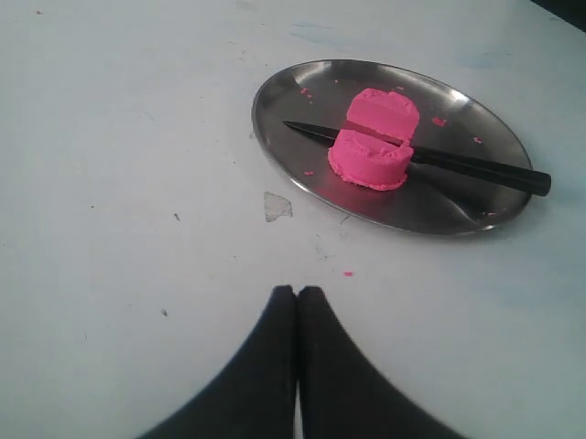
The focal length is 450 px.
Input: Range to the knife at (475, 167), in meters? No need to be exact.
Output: 0.37m.
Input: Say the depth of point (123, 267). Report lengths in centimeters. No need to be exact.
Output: 26cm.
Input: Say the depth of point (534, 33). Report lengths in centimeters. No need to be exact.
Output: 75cm.
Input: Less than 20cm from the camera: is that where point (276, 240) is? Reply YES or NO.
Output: NO.
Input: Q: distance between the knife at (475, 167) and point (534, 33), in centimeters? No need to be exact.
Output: 51cm.
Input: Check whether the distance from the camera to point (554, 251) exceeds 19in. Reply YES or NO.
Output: NO.
